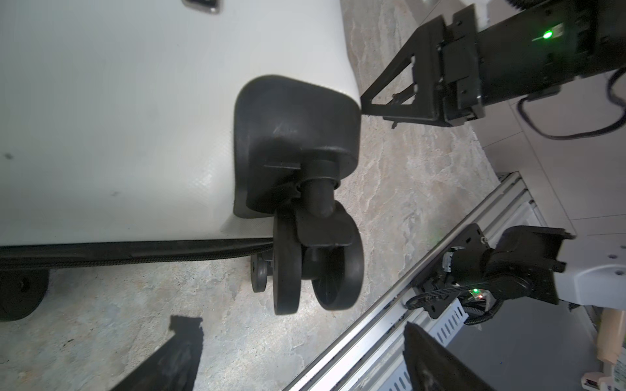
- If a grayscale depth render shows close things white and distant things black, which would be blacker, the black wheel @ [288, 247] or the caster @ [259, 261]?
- The caster.
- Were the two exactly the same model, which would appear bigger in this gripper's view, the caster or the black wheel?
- The black wheel.
